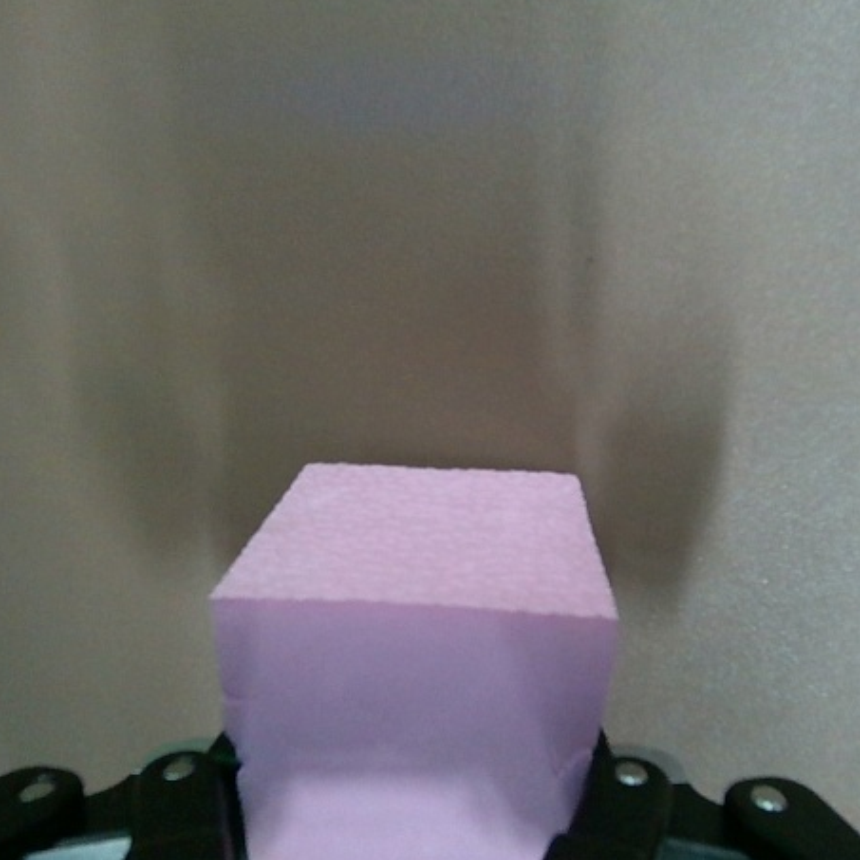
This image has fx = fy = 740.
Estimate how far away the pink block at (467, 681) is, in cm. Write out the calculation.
Real size ≈ 5.6 cm
Edge pixels: (223, 681), (606, 681)
Size in pixels = 606 − 223 = 383 px
Depth = focal length × real size ÷ size in pixels = 740 × 5.6 ÷ 383 = 10.8 cm
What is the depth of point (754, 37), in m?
0.133
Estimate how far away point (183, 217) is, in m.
0.163
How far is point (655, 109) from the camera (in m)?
0.139
